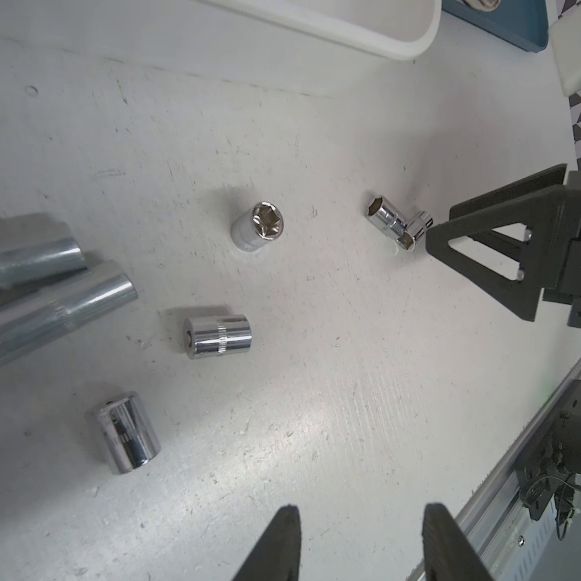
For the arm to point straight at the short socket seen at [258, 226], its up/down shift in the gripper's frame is 5.2 centimeters up.
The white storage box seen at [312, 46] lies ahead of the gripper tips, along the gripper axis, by 11.3 centimeters.
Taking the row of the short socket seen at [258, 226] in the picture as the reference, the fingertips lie below it.
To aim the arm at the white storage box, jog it 1.0 centimeters left and 11.9 centimeters up.
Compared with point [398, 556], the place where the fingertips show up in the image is higher.
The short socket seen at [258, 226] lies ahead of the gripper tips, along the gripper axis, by 9.4 centimeters.
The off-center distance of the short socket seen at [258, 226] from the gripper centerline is 3.6 centimeters left.
